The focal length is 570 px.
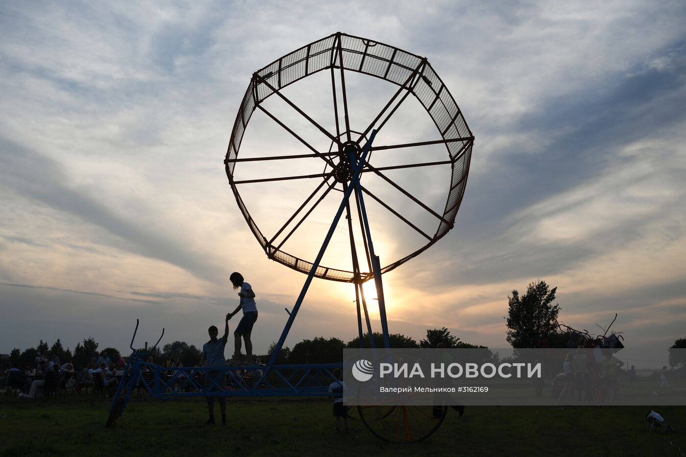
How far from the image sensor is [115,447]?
10891mm

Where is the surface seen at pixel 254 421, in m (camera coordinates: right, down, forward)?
(-2.53, 5.49, 16.20)

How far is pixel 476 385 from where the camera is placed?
27141mm

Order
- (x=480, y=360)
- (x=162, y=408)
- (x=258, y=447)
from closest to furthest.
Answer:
(x=258, y=447) → (x=162, y=408) → (x=480, y=360)

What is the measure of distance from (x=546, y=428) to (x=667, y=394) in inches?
616

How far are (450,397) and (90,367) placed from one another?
2424cm

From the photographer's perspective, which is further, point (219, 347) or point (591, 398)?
point (591, 398)

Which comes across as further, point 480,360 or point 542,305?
point 542,305

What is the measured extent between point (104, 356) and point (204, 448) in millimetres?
20248

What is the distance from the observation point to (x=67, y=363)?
25375 millimetres

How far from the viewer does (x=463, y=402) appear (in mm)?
23250

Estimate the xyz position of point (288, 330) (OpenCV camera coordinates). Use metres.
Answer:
(-1.34, 2.50, 13.95)

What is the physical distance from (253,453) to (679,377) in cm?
5177

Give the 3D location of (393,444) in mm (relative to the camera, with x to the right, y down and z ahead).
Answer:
(1094, 4660, 12289)

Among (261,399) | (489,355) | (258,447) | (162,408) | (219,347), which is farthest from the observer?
(489,355)

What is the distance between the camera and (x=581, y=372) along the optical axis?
20250mm

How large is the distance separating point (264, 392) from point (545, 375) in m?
36.8

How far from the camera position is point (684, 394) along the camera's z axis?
26.3 m

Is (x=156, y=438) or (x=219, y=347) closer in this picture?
(x=156, y=438)

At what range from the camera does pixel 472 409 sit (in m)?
20.2

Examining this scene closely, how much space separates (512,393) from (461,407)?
1909cm

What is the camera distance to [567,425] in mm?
14742

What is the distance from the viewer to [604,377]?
20.4 metres
